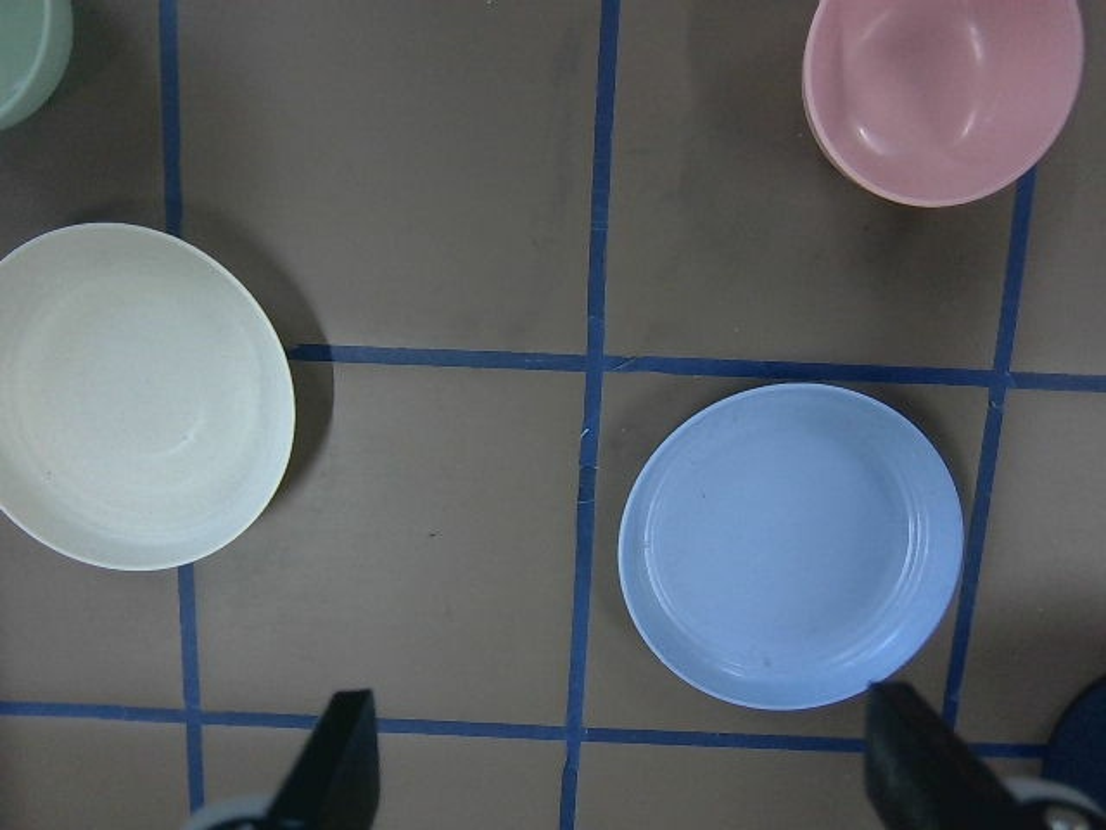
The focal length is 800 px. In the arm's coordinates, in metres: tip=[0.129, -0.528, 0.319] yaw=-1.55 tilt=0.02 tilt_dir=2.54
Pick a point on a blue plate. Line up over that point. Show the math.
Blue plate: at (792, 535)
Spot straight below the gripper: (586, 450)
Error right in the image: about 0.124 m
Error up in the image: about -0.056 m
Image right, in the arm's axes = (cos(yaw), sin(yaw)) = (cos(-1.55), sin(-1.55)) = (0.021, -1.000)
Image up, in the arm's axes = (-sin(yaw), cos(yaw)) = (1.000, 0.021)
Move = error right * image right + error up * image up = 0.124 * (0.021, -1.000) + (-0.056) * (1.000, 0.021) = (-0.053, -0.125) m
Goal = tip + move = (0.129, -0.528) + (-0.053, -0.125) = (0.076, -0.653) m
Length of the move = sqrt((-0.053)^2 + (-0.125)^2) = 0.136 m
Lined up before the move (within 0.02 m)? 0.136 >= 0.02, so no
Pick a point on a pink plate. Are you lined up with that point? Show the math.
Pink plate: at (935, 99)
Spot straight below the gripper: (586, 450)
Error right in the image: about 0.193 m
Error up in the image: about 0.191 m
Image right, in the arm's axes = (cos(yaw), sin(yaw)) = (cos(-1.55), sin(-1.55)) = (0.021, -1.000)
Image up, in the arm's axes = (-sin(yaw), cos(yaw)) = (1.000, 0.021)
Move = error right * image right + error up * image up = 0.193 * (0.021, -1.000) + 0.191 * (1.000, 0.021) = (0.195, -0.189) m
Goal = tip + move = (0.129, -0.528) + (0.195, -0.189) = (0.324, -0.717) m
Length of the move = sqrt(0.195^2 + (-0.189)^2) = 0.272 m
Lined up (within 0.02 m)? 0.272 >= 0.02, so no
